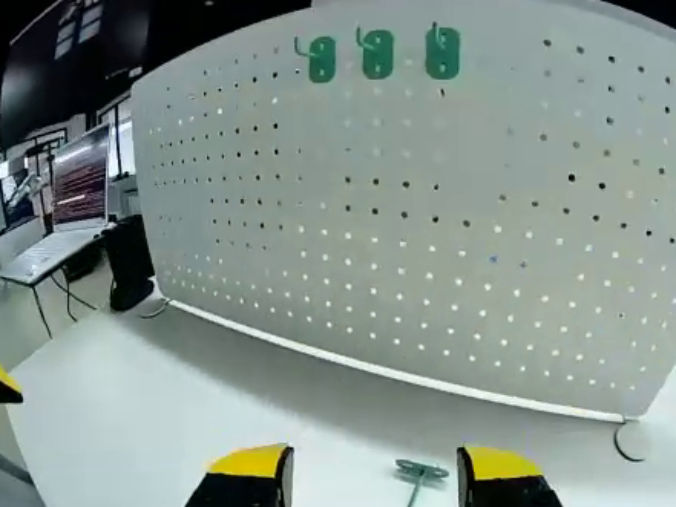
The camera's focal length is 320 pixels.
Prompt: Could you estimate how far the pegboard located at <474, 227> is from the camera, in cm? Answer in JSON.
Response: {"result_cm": 23.7}

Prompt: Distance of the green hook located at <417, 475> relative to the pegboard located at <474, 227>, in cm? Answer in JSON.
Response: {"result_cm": 20.4}

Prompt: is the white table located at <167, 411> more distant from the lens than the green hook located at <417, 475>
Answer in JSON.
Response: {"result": true}

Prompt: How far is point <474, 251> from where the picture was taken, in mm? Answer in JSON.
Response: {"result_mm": 243}

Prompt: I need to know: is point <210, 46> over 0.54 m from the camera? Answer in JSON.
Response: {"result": false}

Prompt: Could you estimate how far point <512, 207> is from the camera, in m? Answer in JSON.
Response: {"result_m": 0.217}

